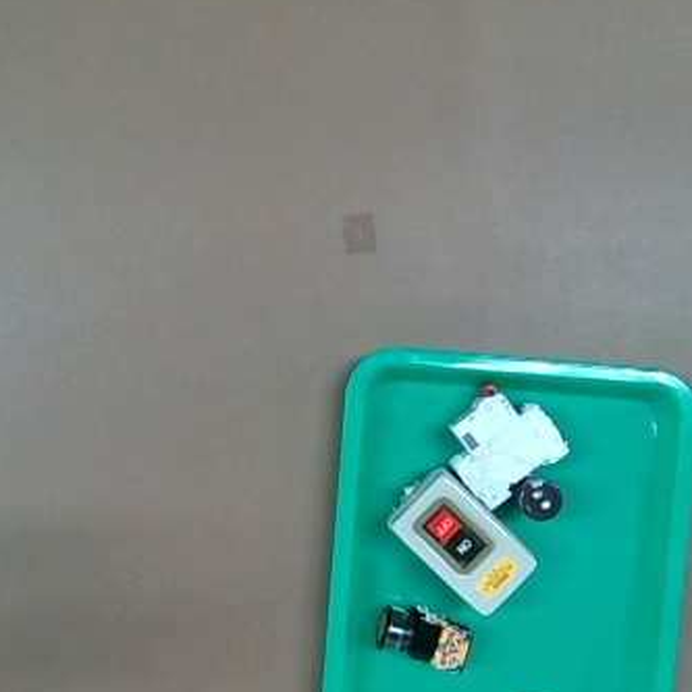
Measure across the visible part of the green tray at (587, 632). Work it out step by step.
Actual size ~ 26.4 cm
Edges: (334, 563), (681, 591)
Size in pixels = sqrt((681 - 334)**2 + (591 - 563)**2) = 348 px
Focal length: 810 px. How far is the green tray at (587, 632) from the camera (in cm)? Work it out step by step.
Depth = focal length * actual size / size in pixels = 810 * 26.4 / 348 = 61.4 cm
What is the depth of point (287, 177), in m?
0.61
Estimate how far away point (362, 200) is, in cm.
61.1
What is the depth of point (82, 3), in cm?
60.4
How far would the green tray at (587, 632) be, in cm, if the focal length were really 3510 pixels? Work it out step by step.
Depth = focal length * actual size / size in pixels = 3510 * 26.4 / 348 = 266.3 cm
